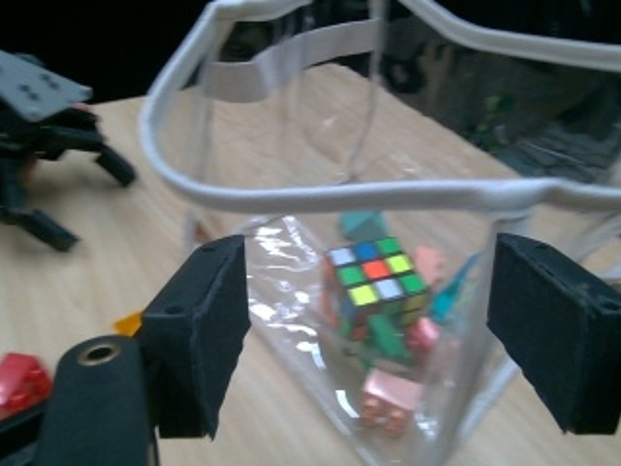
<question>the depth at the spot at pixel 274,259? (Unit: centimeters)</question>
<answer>37.0 centimeters.</answer>
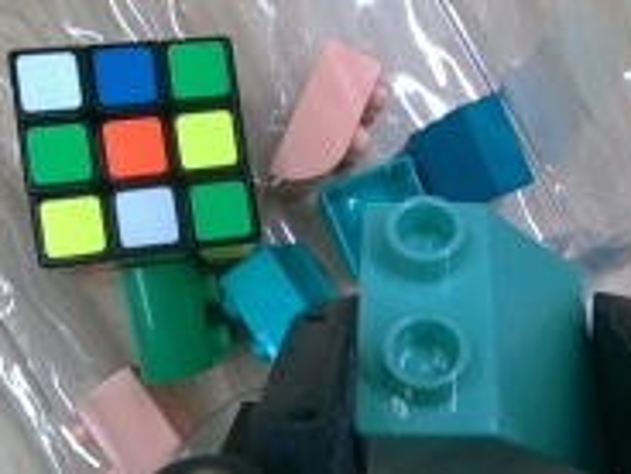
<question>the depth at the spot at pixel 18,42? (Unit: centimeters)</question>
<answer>25.9 centimeters.</answer>
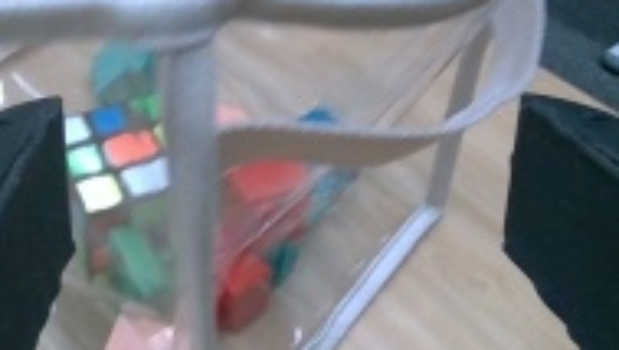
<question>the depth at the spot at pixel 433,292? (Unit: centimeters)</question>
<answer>34.7 centimeters.</answer>
